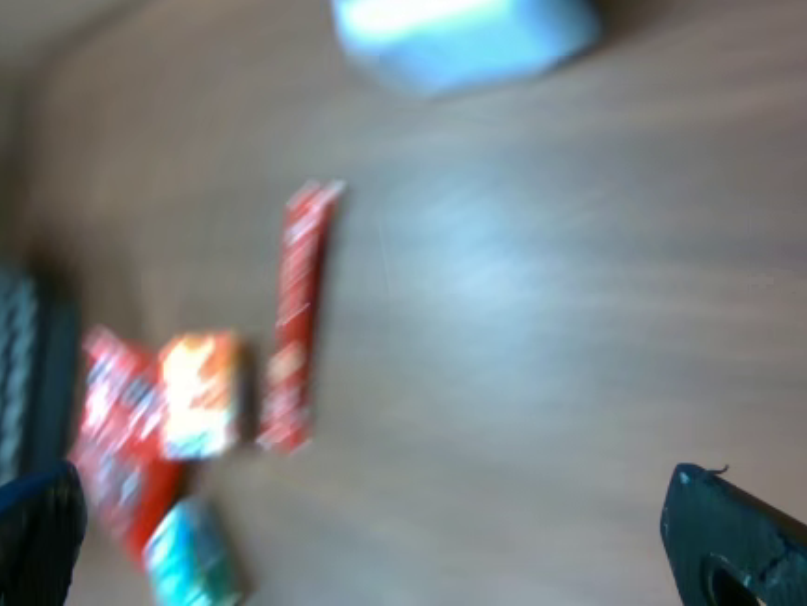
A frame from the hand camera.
In 3D, how far are the fingertips from the red sachet at (315, 199)? Report lengths in cm. Tell me briefly.
28.3 cm.
